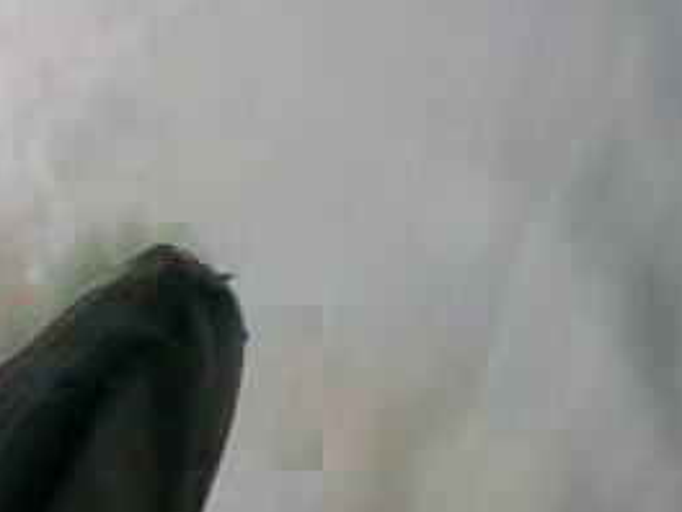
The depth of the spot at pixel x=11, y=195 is 52.7 centimeters.
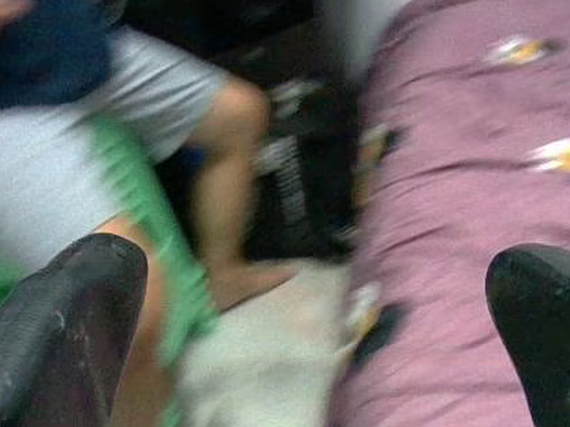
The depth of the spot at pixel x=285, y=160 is 123.1 centimeters.
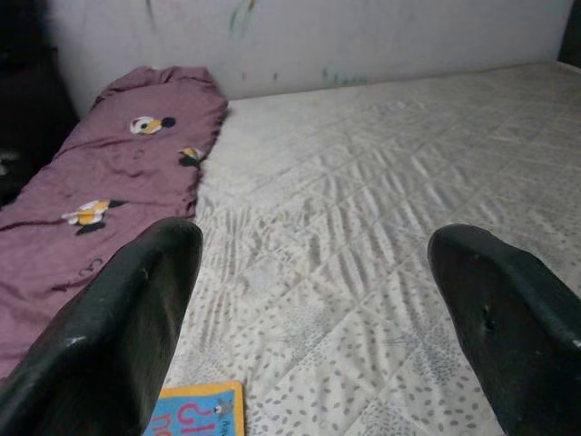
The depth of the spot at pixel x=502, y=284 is 7.1 centimeters.
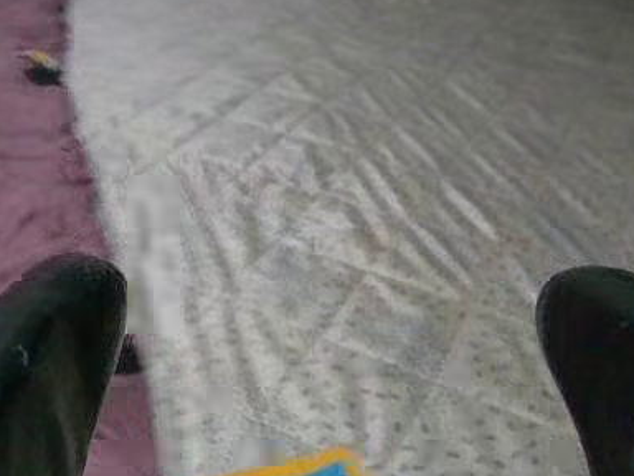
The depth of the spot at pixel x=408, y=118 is 86.1 centimeters.
